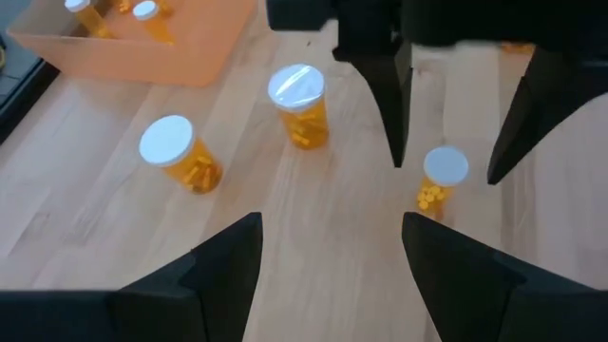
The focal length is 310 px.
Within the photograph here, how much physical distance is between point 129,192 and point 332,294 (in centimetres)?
21.8

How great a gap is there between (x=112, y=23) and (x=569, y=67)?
1.759 feet

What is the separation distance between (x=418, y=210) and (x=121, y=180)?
0.935ft

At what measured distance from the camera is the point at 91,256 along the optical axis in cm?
27.5

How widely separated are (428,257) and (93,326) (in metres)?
0.079

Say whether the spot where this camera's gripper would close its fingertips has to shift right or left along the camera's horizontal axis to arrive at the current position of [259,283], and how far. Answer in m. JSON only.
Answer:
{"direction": "left", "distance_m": 0.047}

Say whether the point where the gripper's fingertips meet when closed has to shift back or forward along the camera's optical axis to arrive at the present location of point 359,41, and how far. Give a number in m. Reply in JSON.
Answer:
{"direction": "forward", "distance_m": 0.019}

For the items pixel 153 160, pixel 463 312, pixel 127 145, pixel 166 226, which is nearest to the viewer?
pixel 463 312

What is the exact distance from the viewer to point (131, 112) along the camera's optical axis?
1.154 feet

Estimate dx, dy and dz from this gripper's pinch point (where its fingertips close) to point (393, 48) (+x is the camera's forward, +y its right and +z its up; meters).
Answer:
(0.018, 0.026, 0.071)

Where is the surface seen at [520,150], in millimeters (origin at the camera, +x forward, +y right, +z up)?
(142, 99, 11)

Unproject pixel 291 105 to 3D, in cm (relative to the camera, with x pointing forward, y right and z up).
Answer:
(23.3, -1.2, 5.2)

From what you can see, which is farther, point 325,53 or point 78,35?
point 78,35

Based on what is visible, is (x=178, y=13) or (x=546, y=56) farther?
(x=178, y=13)

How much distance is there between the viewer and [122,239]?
0.910 ft

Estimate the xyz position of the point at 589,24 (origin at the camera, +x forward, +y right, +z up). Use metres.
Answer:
(0.100, 0.092, 0.049)

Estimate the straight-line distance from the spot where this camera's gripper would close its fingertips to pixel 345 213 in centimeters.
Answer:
14.7

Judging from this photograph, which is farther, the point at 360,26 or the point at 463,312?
the point at 360,26

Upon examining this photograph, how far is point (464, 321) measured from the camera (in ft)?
0.239

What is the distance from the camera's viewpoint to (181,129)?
240 mm

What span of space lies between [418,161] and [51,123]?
41.8 centimetres

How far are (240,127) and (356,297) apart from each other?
19.5 cm

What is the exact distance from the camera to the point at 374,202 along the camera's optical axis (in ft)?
0.835

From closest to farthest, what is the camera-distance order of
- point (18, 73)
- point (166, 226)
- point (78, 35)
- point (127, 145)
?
point (166, 226), point (127, 145), point (18, 73), point (78, 35)

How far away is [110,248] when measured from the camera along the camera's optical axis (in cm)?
27.5

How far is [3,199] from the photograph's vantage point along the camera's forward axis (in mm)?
323

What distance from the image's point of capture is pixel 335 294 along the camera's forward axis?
22.7 cm
